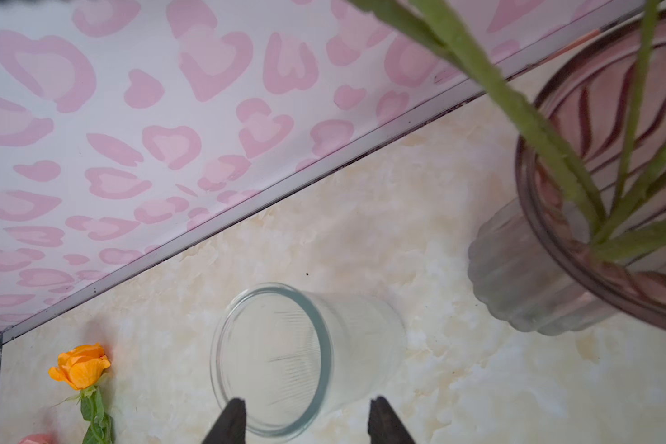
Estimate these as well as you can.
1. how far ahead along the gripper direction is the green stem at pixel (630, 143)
6.0 centimeters
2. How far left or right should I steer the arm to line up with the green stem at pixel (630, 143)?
right: 13.0 centimeters
